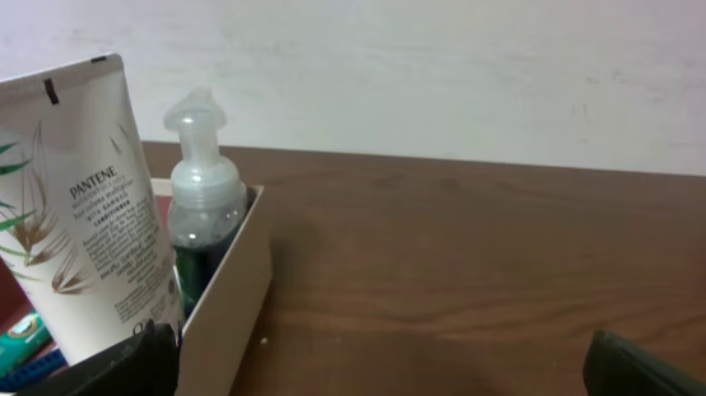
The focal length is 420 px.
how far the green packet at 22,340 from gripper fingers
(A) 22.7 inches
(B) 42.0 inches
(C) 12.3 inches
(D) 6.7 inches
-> (C)
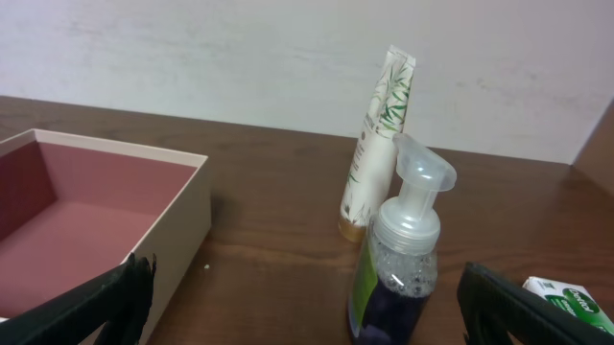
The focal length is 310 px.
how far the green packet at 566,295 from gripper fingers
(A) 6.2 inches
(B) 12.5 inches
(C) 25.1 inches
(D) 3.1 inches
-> (B)
